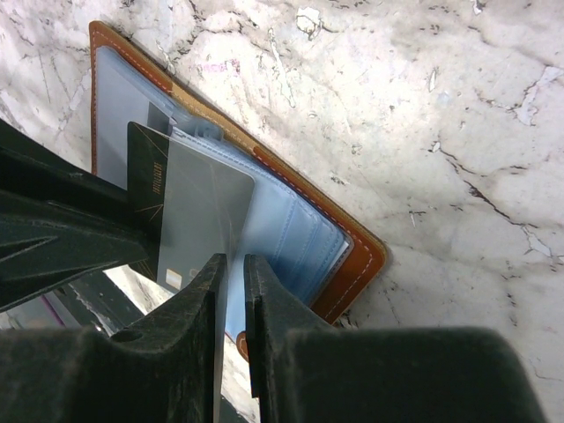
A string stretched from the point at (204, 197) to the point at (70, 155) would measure 15.2cm.
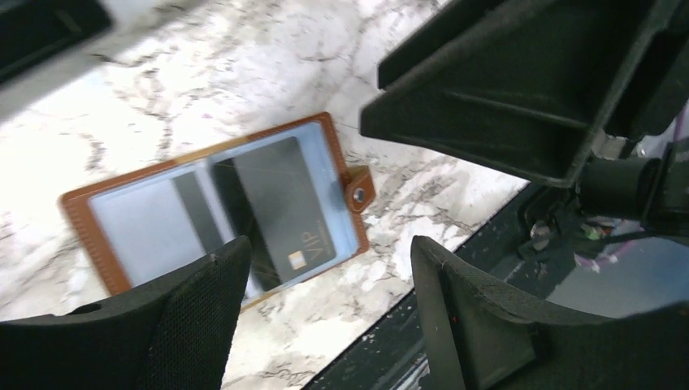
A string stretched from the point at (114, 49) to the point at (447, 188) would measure 24.6cm.
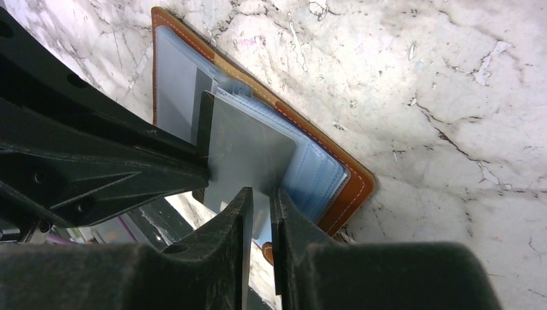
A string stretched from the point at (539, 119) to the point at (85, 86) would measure 18.5cm.
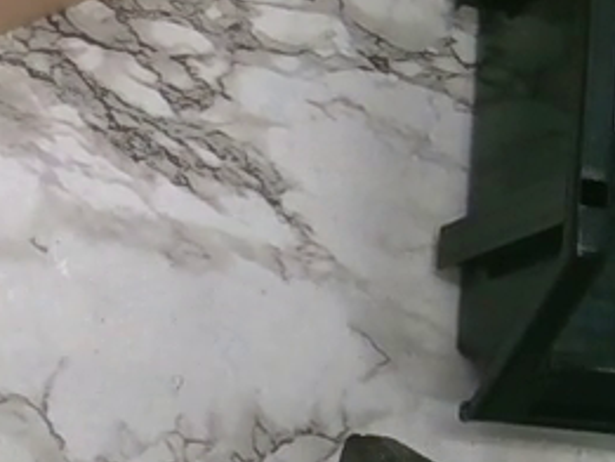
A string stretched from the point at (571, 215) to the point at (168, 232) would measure 11.6cm.
